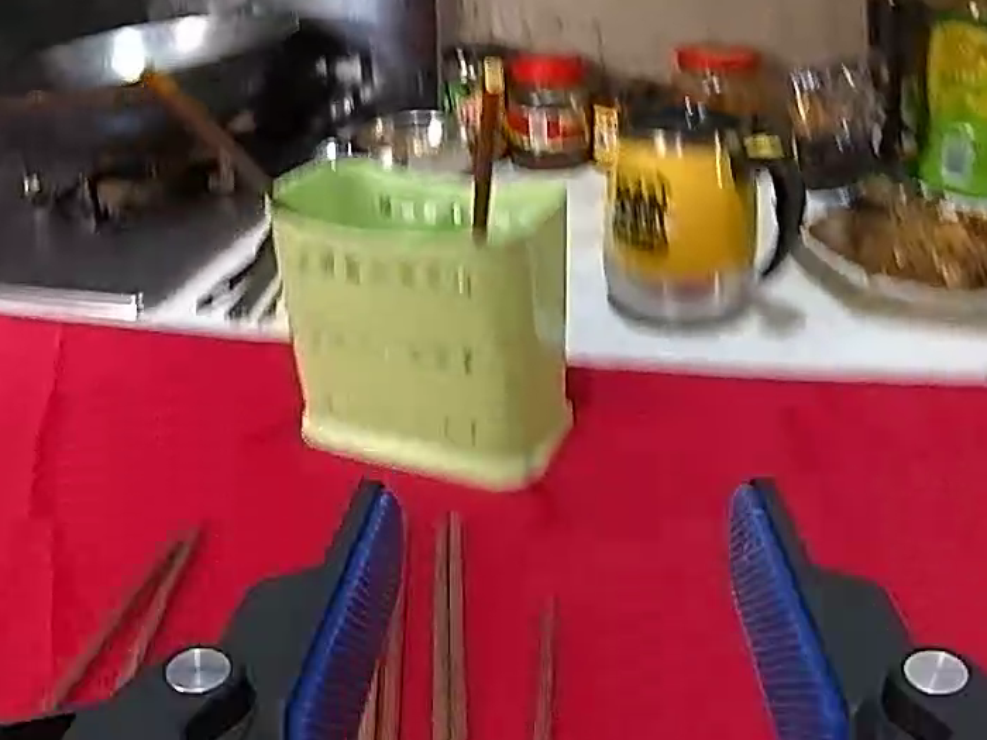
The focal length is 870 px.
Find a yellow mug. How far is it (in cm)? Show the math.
Location: (687, 185)
Edges: (705, 109), (705, 320)
Apparent size = 320 - 109 = 211 px
Physical size ~ 13.8 cm
Distance = focal length * physical size / apparent size = 870 * 13.8 / 211 = 56.9 cm
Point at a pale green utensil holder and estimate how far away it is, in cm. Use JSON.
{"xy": [427, 337], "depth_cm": 40.4}
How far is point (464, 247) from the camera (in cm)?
37.6
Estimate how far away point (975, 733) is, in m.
0.064
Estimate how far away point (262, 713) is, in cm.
7.1
